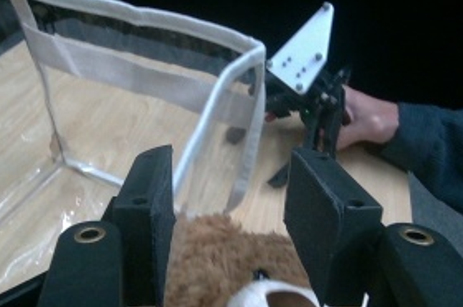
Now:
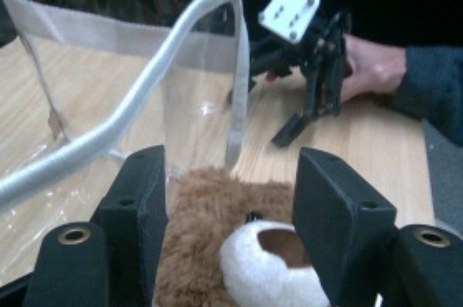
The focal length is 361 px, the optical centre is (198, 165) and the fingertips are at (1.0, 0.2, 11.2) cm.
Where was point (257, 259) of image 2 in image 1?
out of view
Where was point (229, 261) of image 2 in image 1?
out of view
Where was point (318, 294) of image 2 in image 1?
out of view
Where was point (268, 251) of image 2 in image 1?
out of view
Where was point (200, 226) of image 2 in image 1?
[208, 279]
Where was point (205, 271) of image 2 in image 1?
out of view
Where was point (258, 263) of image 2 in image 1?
out of view
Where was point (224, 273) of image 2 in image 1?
out of view
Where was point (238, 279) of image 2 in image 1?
out of view
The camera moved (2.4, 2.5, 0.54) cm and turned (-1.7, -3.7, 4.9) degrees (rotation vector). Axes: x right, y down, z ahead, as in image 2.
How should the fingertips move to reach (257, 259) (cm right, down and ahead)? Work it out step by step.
In image 1: out of view, so can't triangulate
Depth ≈ 18.0 cm
Right of the camera = (x - centre x) × depth / focal length = (257 - 198) × 18.0 / 361 = 2.9 cm
Down from the camera = (y - centre y) × depth / focal length = (259 - 165) × 18.0 / 361 = 4.7 cm
From the fingertips = (right, down, depth) - fingertips = (2.9, 4.7, 18.0) - (1.0, 0.2, 11.2) = (1.9, 4.5, 6.8) cm
Between the fingers? no
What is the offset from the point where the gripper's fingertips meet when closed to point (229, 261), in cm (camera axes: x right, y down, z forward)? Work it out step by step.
In image 1: out of view, so can't triangulate
Depth ≈ 18.6 cm
Right of the camera = (x - centre x) × depth / focal length = (229 - 198) × 18.6 / 361 = 1.6 cm
Down from the camera = (y - centre y) × depth / focal length = (261 - 165) × 18.6 / 361 = 4.9 cm
From the fingertips = (right, down, depth) - fingertips = (1.6, 4.9, 18.6) - (1.0, 0.2, 11.2) = (0.6, 4.7, 7.4) cm
Between the fingers? no
